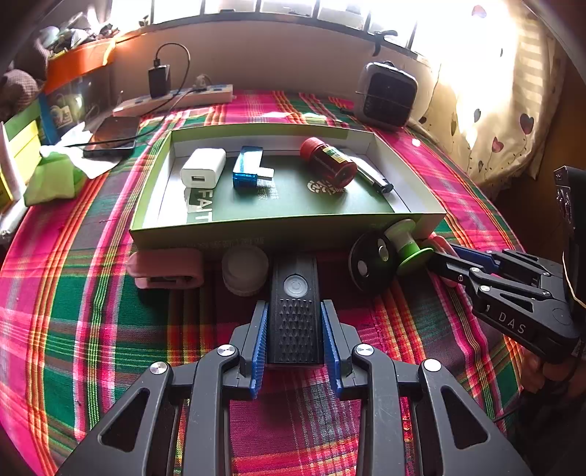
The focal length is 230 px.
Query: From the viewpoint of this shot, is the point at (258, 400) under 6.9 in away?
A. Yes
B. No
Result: A.
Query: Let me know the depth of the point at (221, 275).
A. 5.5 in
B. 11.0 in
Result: A.
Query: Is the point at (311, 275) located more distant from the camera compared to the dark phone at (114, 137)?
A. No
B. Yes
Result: A.
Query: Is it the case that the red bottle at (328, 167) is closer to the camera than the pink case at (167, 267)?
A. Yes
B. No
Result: B.
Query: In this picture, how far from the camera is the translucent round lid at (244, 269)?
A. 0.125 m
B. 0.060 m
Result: A.
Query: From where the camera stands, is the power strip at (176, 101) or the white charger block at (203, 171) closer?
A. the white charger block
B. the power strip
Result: A.
